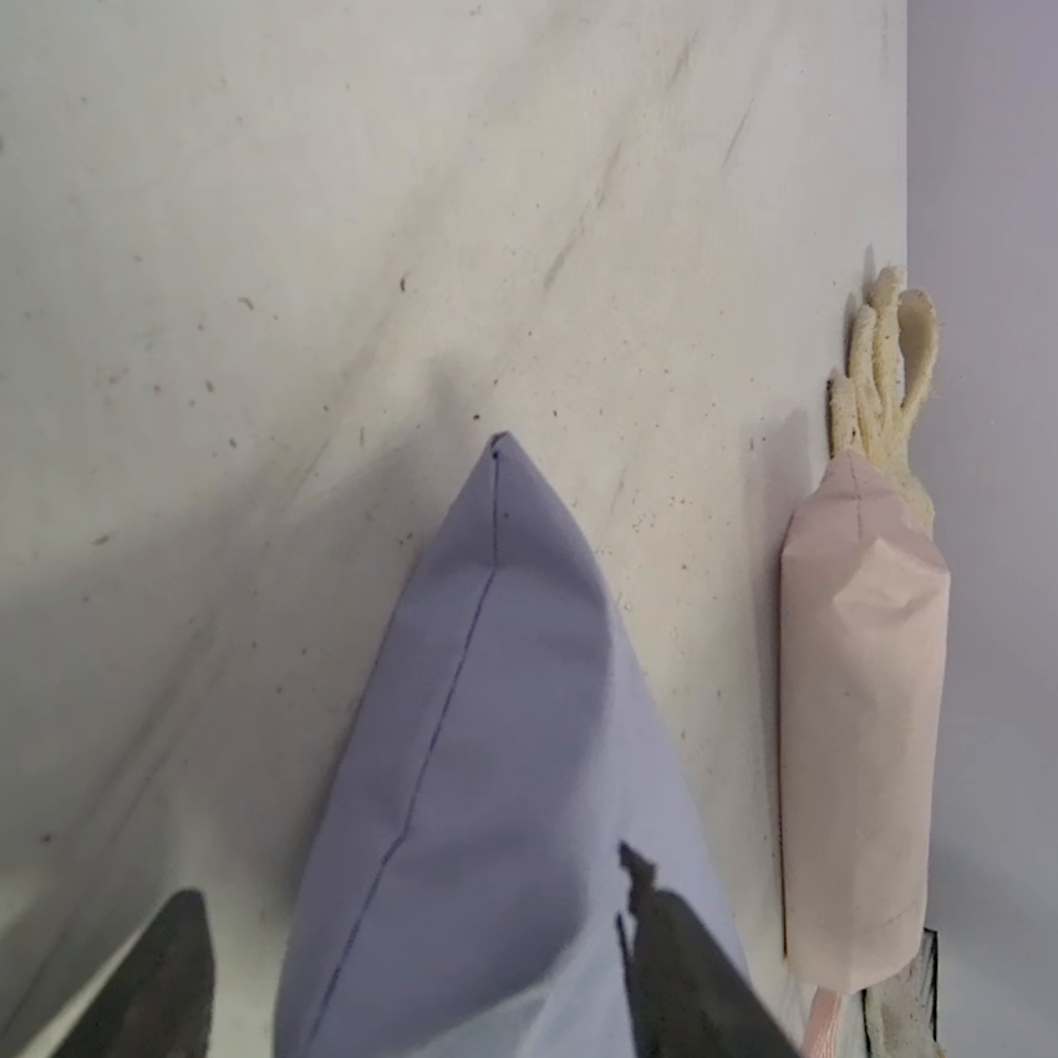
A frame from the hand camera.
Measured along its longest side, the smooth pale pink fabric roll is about 18 cm.
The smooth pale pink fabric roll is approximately 5 cm in width.
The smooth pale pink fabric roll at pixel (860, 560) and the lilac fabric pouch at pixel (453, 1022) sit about 20 cm from each other.
